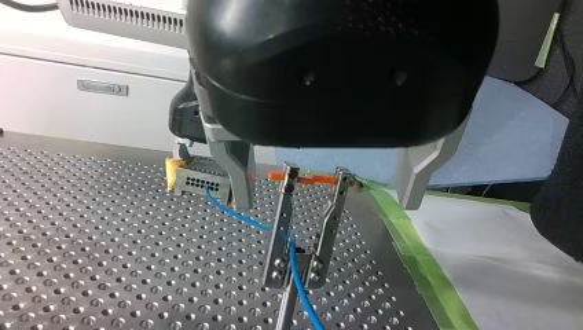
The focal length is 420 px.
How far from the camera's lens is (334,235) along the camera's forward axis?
0.198 m

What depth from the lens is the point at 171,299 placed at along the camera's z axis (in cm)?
33.6

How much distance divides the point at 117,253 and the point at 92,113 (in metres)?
0.783

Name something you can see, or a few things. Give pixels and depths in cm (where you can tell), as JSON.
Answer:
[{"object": "cable", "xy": [296, 274]}, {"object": "connector", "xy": [198, 182], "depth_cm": 34.1}, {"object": "metal clip", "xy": [281, 227], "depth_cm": 19.1}]

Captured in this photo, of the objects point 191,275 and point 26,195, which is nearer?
point 191,275

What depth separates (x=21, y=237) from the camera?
1.225ft

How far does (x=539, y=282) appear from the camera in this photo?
1.620 ft

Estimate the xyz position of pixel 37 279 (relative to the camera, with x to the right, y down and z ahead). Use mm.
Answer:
(-201, 79, 326)

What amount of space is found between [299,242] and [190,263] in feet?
0.400

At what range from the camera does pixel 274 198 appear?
1.808ft

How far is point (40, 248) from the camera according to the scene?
363 millimetres

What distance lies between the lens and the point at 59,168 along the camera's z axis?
519mm

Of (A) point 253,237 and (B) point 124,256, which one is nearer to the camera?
(B) point 124,256

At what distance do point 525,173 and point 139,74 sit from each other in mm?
876

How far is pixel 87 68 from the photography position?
1003 millimetres

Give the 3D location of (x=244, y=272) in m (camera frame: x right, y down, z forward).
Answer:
(-0.048, 0.087, 0.384)

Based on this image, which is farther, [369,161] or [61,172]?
[369,161]

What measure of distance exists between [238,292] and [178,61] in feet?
2.698
